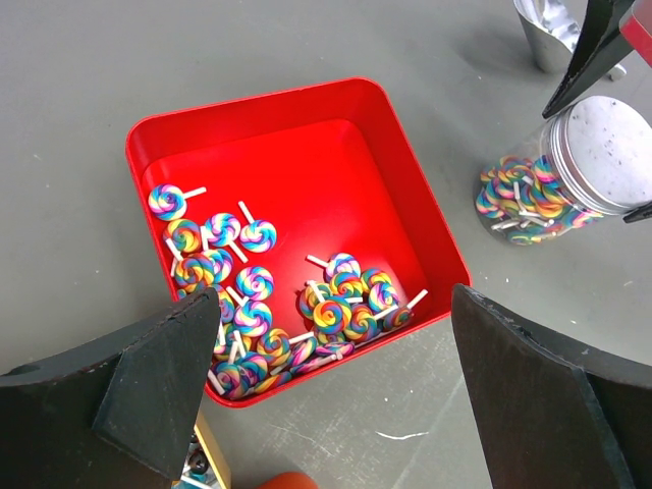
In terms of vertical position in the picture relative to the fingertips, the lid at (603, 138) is further up.
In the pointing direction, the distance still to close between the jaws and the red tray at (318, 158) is 0.184 meters.
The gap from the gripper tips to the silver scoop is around 0.394 meters.
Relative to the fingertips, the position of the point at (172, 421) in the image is lower.
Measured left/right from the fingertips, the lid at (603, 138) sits 0.183 meters to the right.
